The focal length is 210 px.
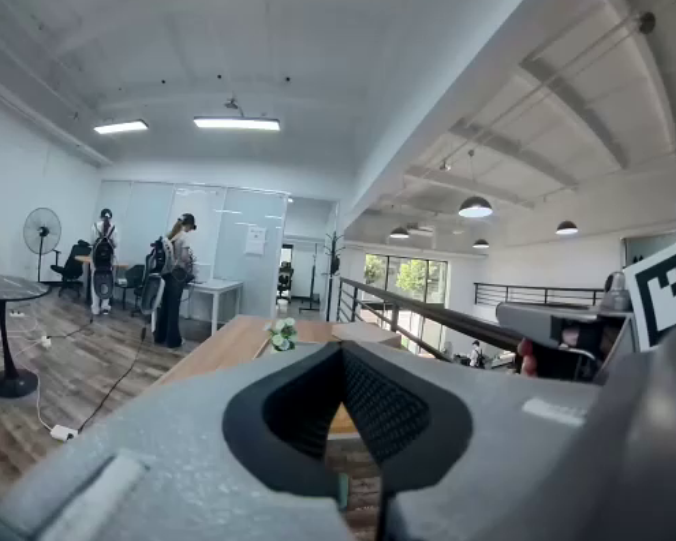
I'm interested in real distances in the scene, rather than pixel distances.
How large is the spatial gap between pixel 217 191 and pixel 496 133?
5.256m

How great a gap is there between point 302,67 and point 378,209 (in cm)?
511.5

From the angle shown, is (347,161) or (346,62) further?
(347,161)

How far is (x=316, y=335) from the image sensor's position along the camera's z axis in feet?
4.025

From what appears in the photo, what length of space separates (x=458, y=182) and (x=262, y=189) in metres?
4.562

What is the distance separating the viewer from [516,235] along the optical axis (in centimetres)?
570.7

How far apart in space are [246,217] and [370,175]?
7.627 ft

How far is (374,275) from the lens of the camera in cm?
743.5

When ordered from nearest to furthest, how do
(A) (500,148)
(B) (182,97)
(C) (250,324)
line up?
(C) (250,324) → (B) (182,97) → (A) (500,148)

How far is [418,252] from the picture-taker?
708.8cm

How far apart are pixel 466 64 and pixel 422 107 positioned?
0.489m

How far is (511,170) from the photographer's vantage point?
3.603 meters

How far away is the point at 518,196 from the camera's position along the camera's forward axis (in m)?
4.711

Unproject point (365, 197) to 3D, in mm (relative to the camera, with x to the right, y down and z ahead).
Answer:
(381, -1016, 2735)

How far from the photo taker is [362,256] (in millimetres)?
7215

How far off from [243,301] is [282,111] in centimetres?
341.5

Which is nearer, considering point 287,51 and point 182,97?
point 287,51

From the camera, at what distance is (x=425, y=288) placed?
7625 millimetres

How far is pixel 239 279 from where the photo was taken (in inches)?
136.31

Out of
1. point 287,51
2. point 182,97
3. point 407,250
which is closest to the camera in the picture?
point 287,51

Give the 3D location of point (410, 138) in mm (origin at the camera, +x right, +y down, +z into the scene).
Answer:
(552, -989, 1315)

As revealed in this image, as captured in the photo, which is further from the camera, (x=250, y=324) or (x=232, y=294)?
(x=232, y=294)

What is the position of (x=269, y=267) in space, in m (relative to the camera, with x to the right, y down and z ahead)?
(-1.196, -0.045, 3.544)
